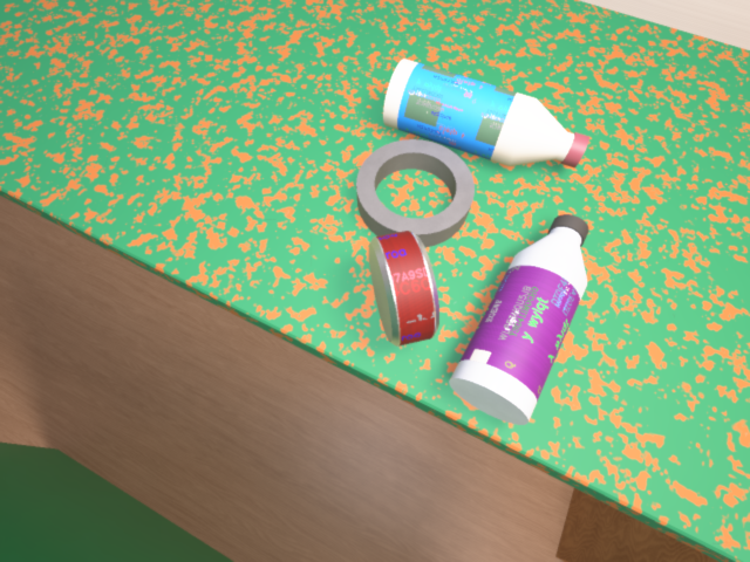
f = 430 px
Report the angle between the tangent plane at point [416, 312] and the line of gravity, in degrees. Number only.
42

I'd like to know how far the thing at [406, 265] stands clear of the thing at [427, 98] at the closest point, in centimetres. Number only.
13.0

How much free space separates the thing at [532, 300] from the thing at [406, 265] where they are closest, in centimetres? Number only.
2.5

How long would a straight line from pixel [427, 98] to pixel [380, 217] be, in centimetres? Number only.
12.2

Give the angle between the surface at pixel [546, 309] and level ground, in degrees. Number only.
11

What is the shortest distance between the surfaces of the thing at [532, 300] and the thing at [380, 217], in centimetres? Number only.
5.8

